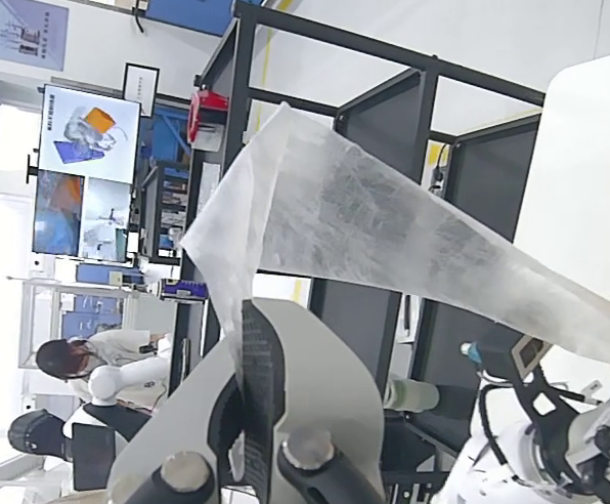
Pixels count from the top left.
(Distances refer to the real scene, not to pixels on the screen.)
Input: how far apart the point at (415, 19) and the point at (567, 149)
Roughly is fine.
Output: 1933 mm.
Input: farther from camera: the point at (564, 106) or the point at (365, 462)?
Output: The point at (564, 106).
Input: how far the point at (542, 213) from the point at (365, 462)
Roughly is fine.
Output: 809 mm.
Input: Tell me if the point at (270, 357) is beyond 50 mm from the camera. Write 1 for yes and 0 for no.
Output: 1
Input: I want to know how far the point at (415, 19) is from the camera. Roughly is fine.
Output: 2467 mm.
